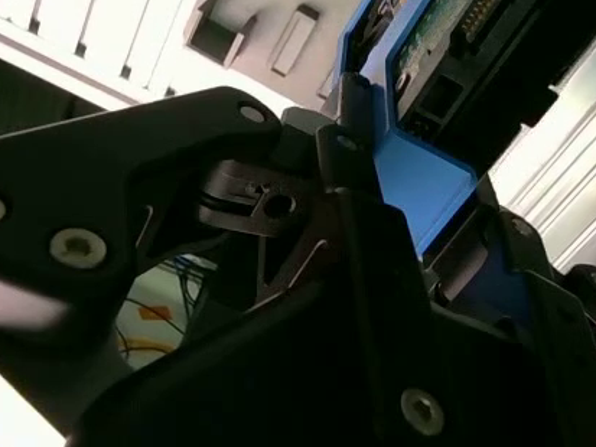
Question: What is the distance between the camera and the point at column 380, row 195?
A. 10.8cm
B. 23.6cm
C. 51.7cm
Answer: A. 10.8cm

Question: Taking depth into account, what's the distance between the point at column 466, row 196 and the point at column 362, row 101?
A. 7.4cm
B. 5.2cm
C. 3.6cm
Answer: C. 3.6cm

Question: How far away does the point at column 362, row 101 sit from the point where this was shot?
A. 3.2cm
B. 6.7cm
C. 1.5cm
D. 14.3cm
Answer: D. 14.3cm

Question: How far is the point at column 312, row 277 from where the picture was taken?
A. 9.3cm
B. 4.7cm
Answer: A. 9.3cm

Question: What is the depth value of the point at column 466, row 196?
A. 6.6cm
B. 12.9cm
C. 9.2cm
D. 18.1cm
Answer: B. 12.9cm

Question: I want to know how far the point at column 433, row 229 is from the camera.
A. 6.2cm
B. 13.5cm
C. 19.9cm
D. 9.1cm
Answer: B. 13.5cm

Question: How far does the point at column 298, row 417 lie from the point of view of this shot?
A. 12.0cm
B. 3.9cm
C. 6.8cm
Answer: C. 6.8cm

